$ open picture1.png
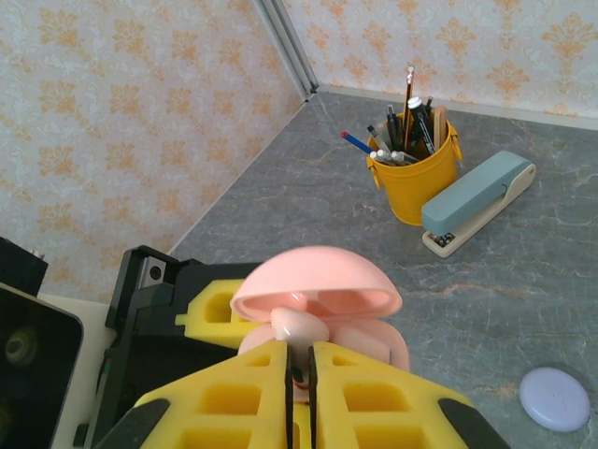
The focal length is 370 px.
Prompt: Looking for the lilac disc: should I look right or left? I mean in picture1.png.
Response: right

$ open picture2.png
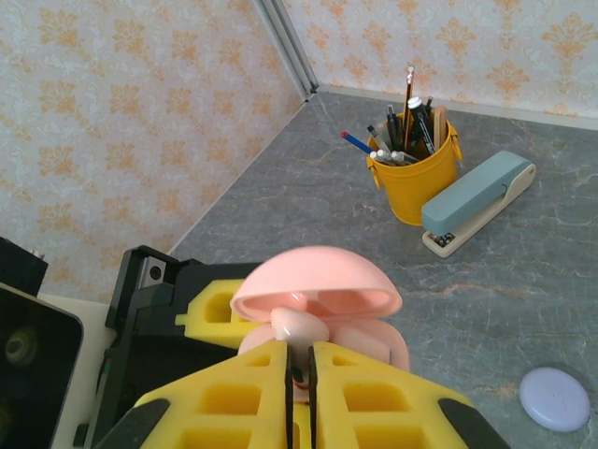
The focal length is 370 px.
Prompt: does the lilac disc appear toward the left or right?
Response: right

